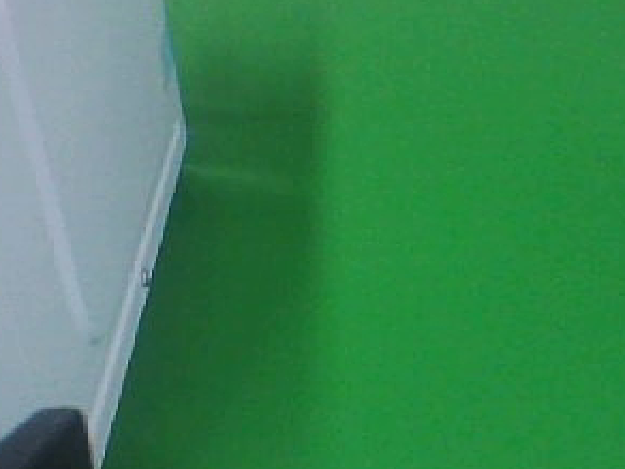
The distance between the lens and point (292, 399) is 0.428 m.
Point (446, 373) is at a depth of 0.434 m.
The direct distance between point (384, 352) and point (446, 373) works out to 0.028 m.
The Euclidean distance from point (469, 437) to point (191, 24) measures 0.380 m.
Of the two, point (264, 148) and point (80, 52), the one nearest the camera is point (80, 52).
From point (264, 148) to point (80, 52) it is 0.192 m.
Of the two, point (384, 352) and point (191, 24), the farther is point (191, 24).
Point (469, 437) lies at roughly 0.407 m from the camera.
